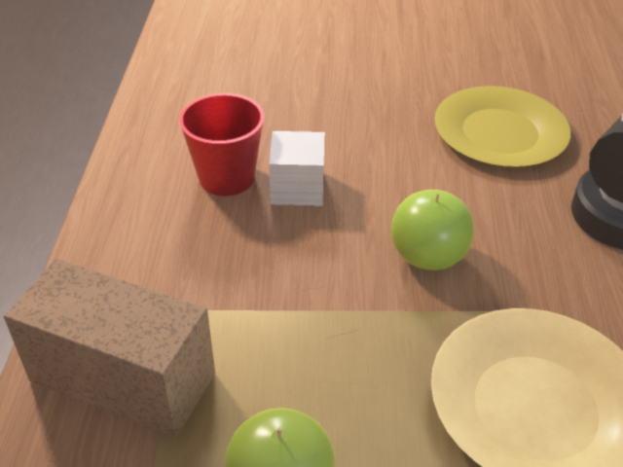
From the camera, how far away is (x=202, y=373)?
673 millimetres

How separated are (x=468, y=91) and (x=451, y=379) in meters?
0.448

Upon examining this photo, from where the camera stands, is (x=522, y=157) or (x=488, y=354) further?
(x=522, y=157)

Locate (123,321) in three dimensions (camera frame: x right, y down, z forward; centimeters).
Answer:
(-14.9, 7.0, 63.0)

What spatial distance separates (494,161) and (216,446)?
0.457 meters

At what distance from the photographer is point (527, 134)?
0.954 meters

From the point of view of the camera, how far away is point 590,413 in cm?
67.2

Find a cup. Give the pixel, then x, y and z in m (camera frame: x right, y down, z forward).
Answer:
(223, 158), at (-0.091, -0.078, 0.825)

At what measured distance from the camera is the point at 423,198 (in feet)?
2.508

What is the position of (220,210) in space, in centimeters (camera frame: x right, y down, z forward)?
(-9.8, -2.5, 85.8)

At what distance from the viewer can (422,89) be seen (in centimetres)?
102.8

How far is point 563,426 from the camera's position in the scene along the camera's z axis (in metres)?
0.663

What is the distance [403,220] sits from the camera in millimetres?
762

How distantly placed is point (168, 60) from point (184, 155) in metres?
0.208

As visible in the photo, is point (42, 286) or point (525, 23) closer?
point (42, 286)

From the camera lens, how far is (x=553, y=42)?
1.116m

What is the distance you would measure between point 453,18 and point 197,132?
48.3 cm

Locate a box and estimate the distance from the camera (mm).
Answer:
(114, 345), 613 mm

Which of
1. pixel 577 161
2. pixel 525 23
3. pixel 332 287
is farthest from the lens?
pixel 525 23
